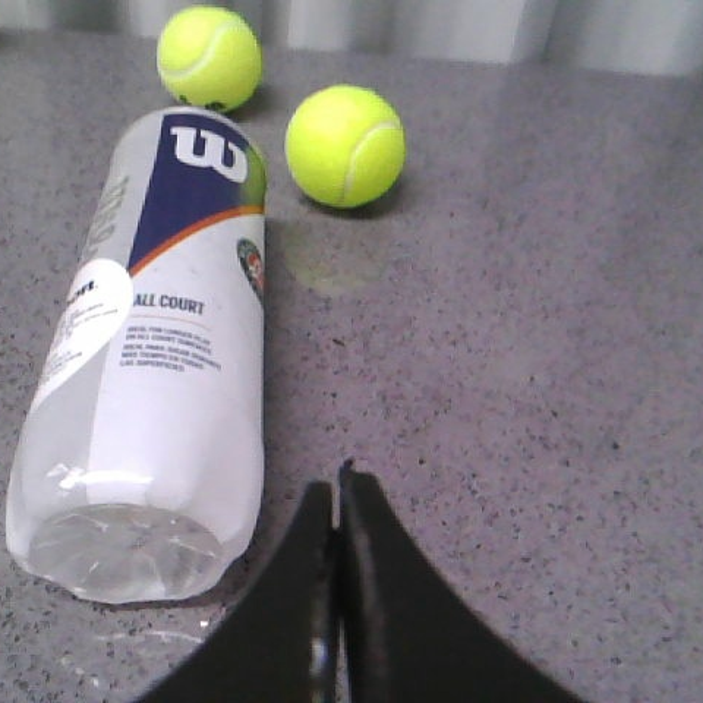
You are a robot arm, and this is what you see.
Q1. Which way is the can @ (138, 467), left or right of the gripper jaws? Answer in JSON.
A1. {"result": "left"}

Q2. how far ahead along the gripper direction is the can
(Unit: millimeters) No need to be exact. Answer in JSON.
A2. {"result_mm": 72}

Q3. In its own camera frame, must the tool tip rise or drop to point straight at the Wilson tennis ball @ (343, 147)? Answer in JSON.
A3. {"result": "up"}

Q4. What's the approach distance from the fingertips to the Wilson tennis ball @ (343, 147) (millimeters)? No need to be exact. Answer in JSON.
A4. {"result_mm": 293}

